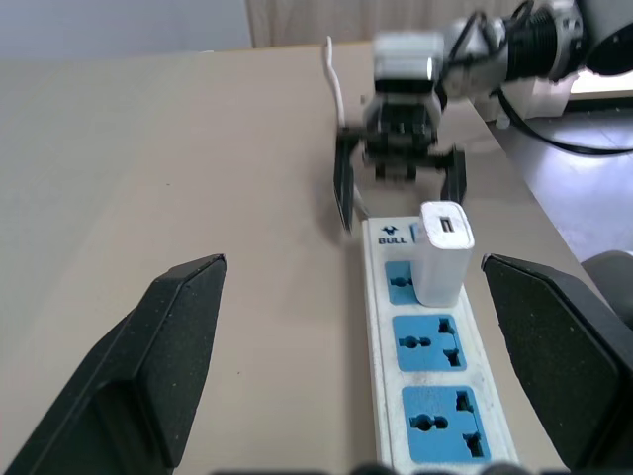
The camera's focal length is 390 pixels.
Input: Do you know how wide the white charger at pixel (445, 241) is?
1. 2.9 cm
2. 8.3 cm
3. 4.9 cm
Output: 1
